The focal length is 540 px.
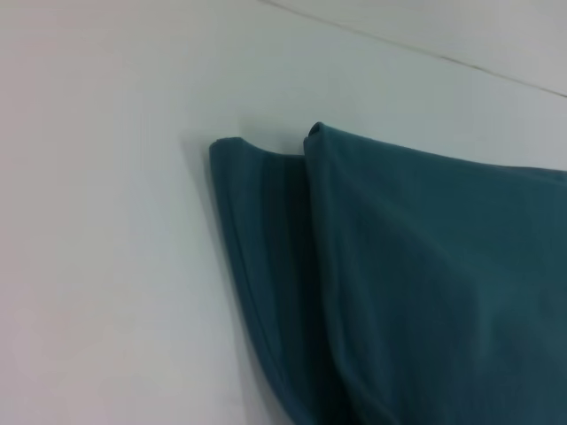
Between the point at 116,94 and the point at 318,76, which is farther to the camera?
the point at 318,76

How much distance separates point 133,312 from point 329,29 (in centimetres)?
23.0

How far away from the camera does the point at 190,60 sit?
273 mm

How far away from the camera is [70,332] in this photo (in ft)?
0.599

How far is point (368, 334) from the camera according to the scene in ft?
0.746

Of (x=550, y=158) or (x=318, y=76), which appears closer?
(x=318, y=76)

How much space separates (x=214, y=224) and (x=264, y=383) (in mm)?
69

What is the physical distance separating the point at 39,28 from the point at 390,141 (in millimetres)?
190

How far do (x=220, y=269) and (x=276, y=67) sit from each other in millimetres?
133

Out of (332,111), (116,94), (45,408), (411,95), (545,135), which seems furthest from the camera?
(545,135)

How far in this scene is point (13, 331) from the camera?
175 mm

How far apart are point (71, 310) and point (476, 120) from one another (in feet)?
0.970

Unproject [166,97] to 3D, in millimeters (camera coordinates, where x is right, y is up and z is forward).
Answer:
(-52, 56, 253)

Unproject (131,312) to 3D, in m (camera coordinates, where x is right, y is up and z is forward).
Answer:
(-0.053, -0.035, 0.196)

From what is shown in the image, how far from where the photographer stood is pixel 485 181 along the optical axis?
0.334 m

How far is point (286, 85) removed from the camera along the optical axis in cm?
29.8

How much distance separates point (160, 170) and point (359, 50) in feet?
0.585

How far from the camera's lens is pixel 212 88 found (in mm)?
270

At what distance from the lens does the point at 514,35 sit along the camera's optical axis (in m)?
0.479

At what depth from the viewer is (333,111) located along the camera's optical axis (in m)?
0.306

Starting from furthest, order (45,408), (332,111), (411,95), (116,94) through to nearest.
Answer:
(411,95)
(332,111)
(116,94)
(45,408)

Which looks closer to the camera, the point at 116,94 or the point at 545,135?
the point at 116,94

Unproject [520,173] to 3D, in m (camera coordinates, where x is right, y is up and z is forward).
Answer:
(0.161, 0.029, 0.361)
